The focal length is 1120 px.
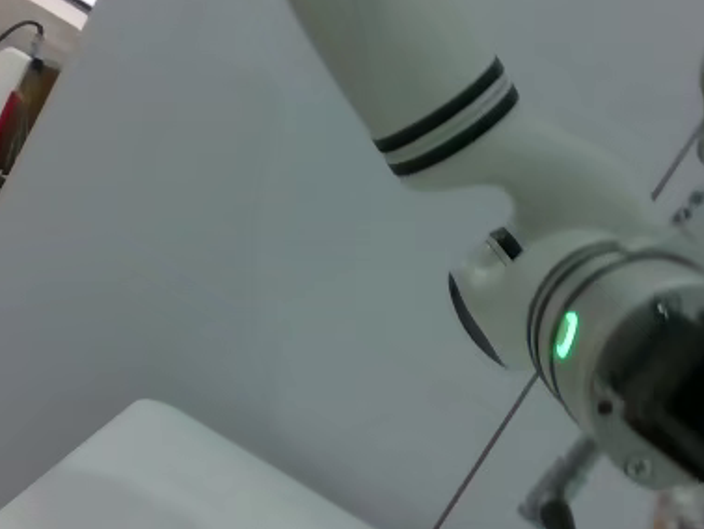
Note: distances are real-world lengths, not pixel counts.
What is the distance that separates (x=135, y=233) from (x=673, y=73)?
0.362m

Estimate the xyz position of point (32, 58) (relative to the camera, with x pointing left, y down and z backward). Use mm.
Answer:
(539, -347, -1943)

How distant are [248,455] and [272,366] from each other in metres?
0.062

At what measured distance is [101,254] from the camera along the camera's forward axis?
2.512 feet

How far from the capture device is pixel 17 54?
1.942 meters

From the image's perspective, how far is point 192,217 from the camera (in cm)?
75.4

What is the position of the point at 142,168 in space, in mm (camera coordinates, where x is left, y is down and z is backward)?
(139, -63, -755)

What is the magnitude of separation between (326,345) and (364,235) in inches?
3.09

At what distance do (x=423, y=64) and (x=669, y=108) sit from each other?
376mm

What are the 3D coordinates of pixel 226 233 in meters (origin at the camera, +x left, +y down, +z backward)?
(0.084, -0.020, -0.753)

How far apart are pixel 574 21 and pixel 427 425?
0.276 meters

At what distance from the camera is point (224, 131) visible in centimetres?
74.4

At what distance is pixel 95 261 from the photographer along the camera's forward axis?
0.767 metres

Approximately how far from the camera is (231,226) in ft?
2.465

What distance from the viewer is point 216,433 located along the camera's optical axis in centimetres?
75.0

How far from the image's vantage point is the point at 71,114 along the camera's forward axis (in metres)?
0.757

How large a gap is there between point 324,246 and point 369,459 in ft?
0.484

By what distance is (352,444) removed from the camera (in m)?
0.758
